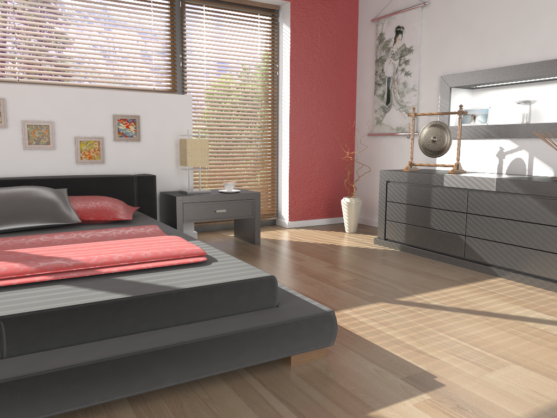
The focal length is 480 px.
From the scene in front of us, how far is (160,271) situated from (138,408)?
545mm

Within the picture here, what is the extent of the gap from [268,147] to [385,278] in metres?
2.16

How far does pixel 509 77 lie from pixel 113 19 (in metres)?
3.04

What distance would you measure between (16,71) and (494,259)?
357 cm

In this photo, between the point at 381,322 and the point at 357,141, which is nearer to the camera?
the point at 381,322

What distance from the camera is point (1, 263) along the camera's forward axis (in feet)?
5.86

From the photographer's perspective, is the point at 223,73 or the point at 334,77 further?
the point at 334,77

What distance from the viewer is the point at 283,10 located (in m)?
4.53

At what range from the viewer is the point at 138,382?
1.45 metres

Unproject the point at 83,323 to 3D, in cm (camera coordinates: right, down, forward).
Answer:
(-61, 36, 150)

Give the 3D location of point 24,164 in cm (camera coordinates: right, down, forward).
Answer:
(-179, -31, 340)

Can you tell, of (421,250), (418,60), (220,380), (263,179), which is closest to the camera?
(220,380)

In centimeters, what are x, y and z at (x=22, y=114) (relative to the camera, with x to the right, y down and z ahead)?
(-178, -66, 336)

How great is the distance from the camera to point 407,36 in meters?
4.25

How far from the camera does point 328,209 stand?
492 centimetres

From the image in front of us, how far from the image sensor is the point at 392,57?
4.43 m

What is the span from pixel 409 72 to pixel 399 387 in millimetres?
3286

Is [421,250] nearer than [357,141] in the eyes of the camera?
Yes

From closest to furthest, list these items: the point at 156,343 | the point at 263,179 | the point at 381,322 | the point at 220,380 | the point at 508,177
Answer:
the point at 156,343, the point at 220,380, the point at 381,322, the point at 508,177, the point at 263,179

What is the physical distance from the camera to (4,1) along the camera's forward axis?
3.51 metres

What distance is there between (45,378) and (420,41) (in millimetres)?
3888

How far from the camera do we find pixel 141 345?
149cm

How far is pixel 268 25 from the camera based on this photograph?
15.1ft
